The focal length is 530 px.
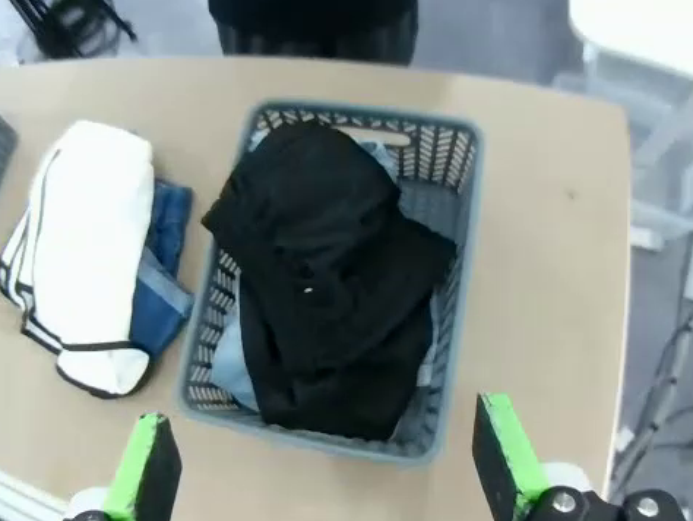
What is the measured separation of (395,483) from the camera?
1.630 feet

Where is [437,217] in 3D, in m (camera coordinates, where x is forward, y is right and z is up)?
(0.570, 0.099, 0.047)

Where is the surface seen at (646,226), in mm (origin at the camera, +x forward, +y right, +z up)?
(1416, 902, 111)

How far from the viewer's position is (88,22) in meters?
1.902

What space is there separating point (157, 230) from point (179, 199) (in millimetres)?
44

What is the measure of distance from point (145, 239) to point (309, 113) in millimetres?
229

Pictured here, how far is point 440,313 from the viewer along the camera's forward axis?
50.7 centimetres

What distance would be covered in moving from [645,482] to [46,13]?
7.966 feet

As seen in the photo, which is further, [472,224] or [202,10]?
[202,10]

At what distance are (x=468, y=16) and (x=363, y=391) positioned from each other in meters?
1.671

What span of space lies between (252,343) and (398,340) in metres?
0.126

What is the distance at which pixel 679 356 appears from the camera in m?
1.323

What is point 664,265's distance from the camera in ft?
4.658

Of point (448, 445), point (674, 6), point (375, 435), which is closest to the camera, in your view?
point (375, 435)

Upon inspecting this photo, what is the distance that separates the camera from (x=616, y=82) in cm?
149.8

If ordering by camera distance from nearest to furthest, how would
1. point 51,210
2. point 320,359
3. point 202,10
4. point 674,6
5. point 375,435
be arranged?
point 320,359
point 375,435
point 51,210
point 674,6
point 202,10

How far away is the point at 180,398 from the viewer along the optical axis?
407 millimetres

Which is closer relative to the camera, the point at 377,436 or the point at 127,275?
the point at 377,436

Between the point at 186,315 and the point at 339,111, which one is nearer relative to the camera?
the point at 339,111

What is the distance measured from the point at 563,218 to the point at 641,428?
3.500 feet

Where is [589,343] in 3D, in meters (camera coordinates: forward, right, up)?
(0.516, 0.258, -0.086)

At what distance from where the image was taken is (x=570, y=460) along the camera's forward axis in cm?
48.4

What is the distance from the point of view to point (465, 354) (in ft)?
1.731
